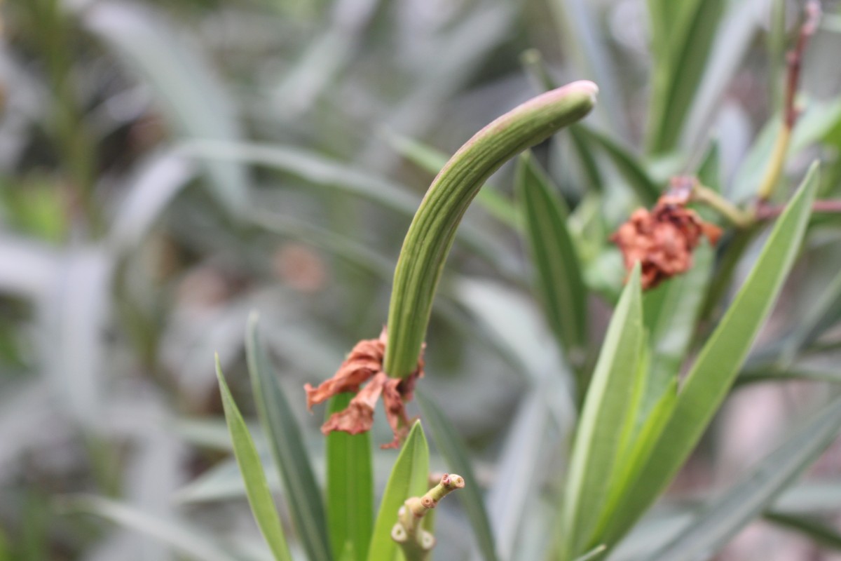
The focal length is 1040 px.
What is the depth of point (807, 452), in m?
0.299
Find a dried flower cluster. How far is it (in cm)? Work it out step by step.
Position in the image: (368, 395)
Edges: (307, 402), (422, 376)
Apparent span = √((422 − 307)² + (402 − 376)²) = 118 px
True span ≈ 2.9 cm
Distance = focal length × true span ÷ apparent span = 1040 × 2.9 ÷ 118 = 25.6 cm
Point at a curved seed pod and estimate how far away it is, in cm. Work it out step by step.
Position in the image: (454, 205)
Edges: (383, 368), (570, 83)
Apparent span = √((570 − 383)² + (368 − 83)²) = 341 px
True span ≈ 7.1 cm
Distance = focal length × true span ÷ apparent span = 1040 × 7.1 ÷ 341 = 21.7 cm
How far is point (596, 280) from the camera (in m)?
0.355
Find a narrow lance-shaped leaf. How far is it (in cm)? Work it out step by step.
Position in the image: (718, 362)
Edges: (614, 541), (816, 164)
Apparent span = √((816 − 614)² + (541 − 164)²) = 428 px
True span ≈ 11.4 cm
Distance = focal length × true span ÷ apparent span = 1040 × 11.4 ÷ 428 = 27.7 cm
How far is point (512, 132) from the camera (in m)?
0.204
